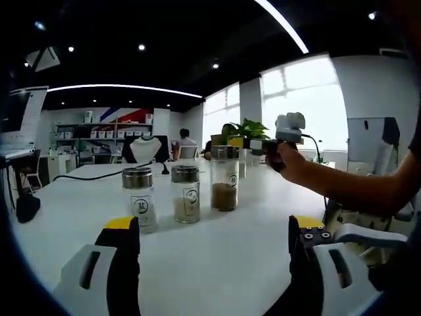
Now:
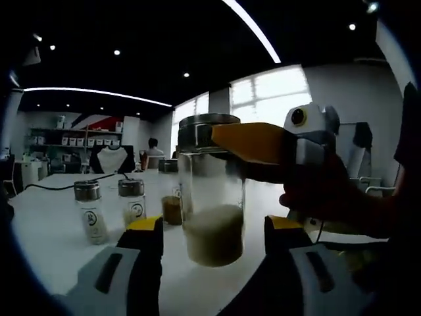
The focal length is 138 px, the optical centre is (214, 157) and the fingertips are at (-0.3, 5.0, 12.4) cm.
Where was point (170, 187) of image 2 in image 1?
[222, 174]
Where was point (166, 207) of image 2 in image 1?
[217, 194]
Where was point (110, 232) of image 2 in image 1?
[160, 220]
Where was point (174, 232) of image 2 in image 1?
[227, 218]
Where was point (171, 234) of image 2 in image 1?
[224, 220]
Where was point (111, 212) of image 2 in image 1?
[161, 199]
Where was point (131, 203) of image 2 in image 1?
[186, 189]
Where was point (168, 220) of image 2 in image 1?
[218, 207]
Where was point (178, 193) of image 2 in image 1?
[232, 179]
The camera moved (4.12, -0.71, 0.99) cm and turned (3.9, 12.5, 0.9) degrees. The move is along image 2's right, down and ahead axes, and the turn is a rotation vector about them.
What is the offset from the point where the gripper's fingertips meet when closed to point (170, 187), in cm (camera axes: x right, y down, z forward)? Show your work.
Match in image 1: (222, 174)
Lens distortion: too large to triangulate
Estimated depth ≈ 22.9 cm
Right of the camera ≈ -7.9 cm
Down from the camera ≈ 5.2 cm
Offset = (right, down, depth) − fingertips = (-7.9, 5.2, 22.9) − (-0.3, 5.0, 12.4) = (-7.6, 0.2, 10.5) cm
If I closed now, would that point be between the fingertips? no
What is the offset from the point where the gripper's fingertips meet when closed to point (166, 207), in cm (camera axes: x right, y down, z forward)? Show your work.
Match in image 1: (217, 194)
Lens distortion: too large to triangulate
Estimated depth ≈ 23.0 cm
Right of the camera ≈ -8.9 cm
Down from the camera ≈ 9.2 cm
Offset = (right, down, depth) − fingertips = (-8.9, 9.2, 23.0) − (-0.3, 5.0, 12.4) = (-8.6, 4.2, 10.6) cm
If I closed now, would that point be between the fingertips? no
